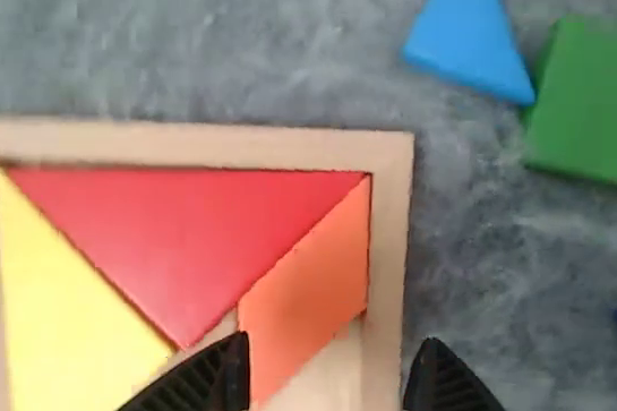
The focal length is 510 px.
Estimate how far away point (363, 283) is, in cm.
13.6
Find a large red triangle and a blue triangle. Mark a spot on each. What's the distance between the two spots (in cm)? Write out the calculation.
Large red triangle: pixel (183, 239), depth ≈ 13.8 cm
Blue triangle: pixel (461, 40), depth ≈ 12.6 cm
Gap in the image plane ≈ 8.5 cm
Depth gap = 13.8 - 12.6 = 1.2 cm
Distance = sqrt(gap in the image plane^2 + depth gap^2) = sqrt(8.5^2 + 1.2^2) = 8.6 cm
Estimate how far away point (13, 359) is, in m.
0.15
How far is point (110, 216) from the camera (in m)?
0.14
